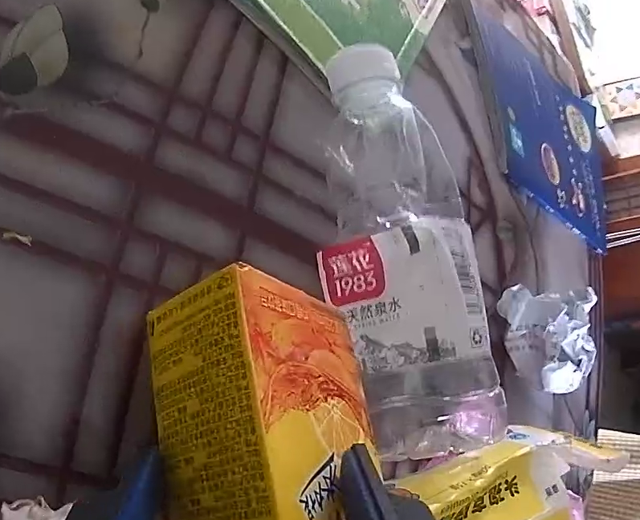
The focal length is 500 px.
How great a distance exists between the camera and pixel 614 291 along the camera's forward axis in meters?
2.178

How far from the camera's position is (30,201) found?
0.440ft

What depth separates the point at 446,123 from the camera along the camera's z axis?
0.305 metres

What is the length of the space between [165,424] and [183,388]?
1.0 centimetres

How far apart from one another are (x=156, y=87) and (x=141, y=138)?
2.4cm

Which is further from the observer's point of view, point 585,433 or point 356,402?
point 585,433

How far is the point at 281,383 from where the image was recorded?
0.113 metres

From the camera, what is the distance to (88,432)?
0.132m

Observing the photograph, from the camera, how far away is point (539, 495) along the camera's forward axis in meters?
0.185

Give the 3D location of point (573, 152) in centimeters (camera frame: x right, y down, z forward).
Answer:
(27.1, -12.1, 47.0)

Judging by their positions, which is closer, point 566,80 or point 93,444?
point 93,444

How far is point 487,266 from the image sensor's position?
0.997ft

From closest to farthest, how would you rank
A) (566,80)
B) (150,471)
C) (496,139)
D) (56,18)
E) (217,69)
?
(150,471), (56,18), (217,69), (496,139), (566,80)

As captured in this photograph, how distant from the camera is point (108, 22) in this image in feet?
0.538

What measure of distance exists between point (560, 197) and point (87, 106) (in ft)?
1.285

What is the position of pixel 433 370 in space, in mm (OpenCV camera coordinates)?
(40, 38, 168)

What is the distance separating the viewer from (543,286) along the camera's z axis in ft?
1.191

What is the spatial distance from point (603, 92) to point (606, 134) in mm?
411

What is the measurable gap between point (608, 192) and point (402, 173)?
266.8cm

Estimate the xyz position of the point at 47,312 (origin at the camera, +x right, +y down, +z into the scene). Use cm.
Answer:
(-8.1, 1.4, 13.1)

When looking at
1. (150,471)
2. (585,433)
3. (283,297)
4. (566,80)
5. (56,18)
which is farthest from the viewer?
(566,80)

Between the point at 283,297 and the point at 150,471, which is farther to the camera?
the point at 283,297

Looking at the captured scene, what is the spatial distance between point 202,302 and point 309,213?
0.097m
